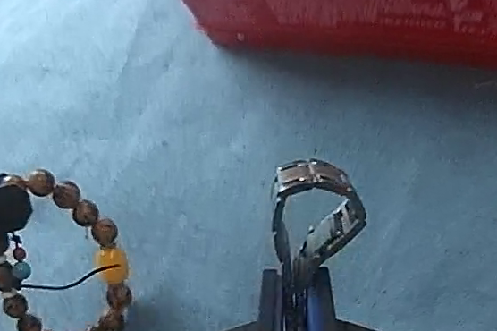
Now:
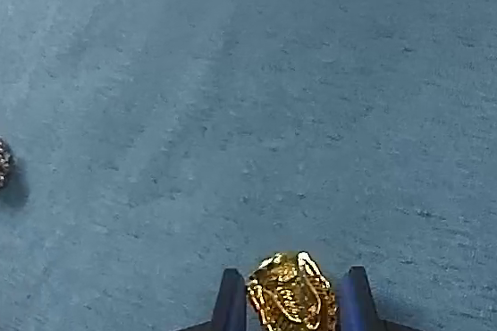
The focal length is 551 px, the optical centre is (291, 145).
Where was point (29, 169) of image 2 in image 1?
out of view
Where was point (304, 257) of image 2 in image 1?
out of view
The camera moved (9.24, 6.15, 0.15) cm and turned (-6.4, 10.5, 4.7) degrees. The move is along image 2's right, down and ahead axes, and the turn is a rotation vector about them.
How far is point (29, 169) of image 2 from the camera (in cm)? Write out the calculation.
Match in image 1: out of view, so can't triangulate
Estimated depth ≈ 17.2 cm
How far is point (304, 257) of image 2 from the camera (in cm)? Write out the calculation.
Match in image 1: out of view, so can't triangulate
Estimated depth ≈ 12.7 cm
